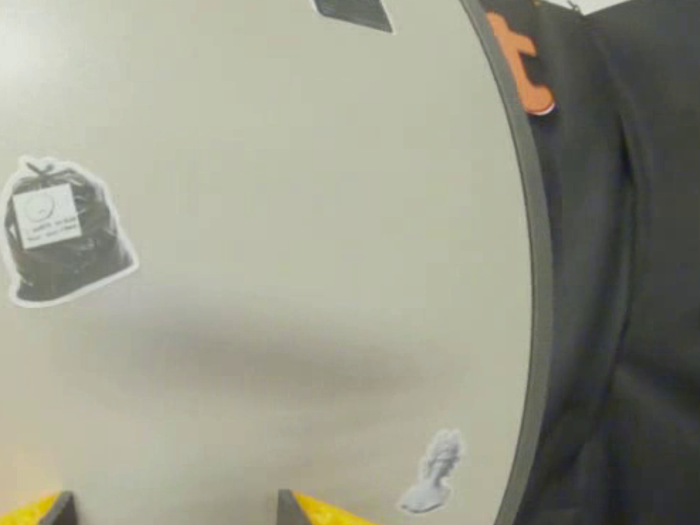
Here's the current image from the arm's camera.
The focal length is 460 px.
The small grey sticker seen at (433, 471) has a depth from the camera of 20.7 centimeters.
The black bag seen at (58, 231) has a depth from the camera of 12.9 centimeters.
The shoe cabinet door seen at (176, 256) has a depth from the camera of 15.0 centimeters.
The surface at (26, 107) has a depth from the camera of 12.6 centimeters.
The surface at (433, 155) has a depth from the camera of 22.0 centimeters.
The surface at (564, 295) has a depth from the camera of 67.9 centimeters.
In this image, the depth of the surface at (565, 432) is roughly 68.0 centimeters.
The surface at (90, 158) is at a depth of 13.7 centimeters.
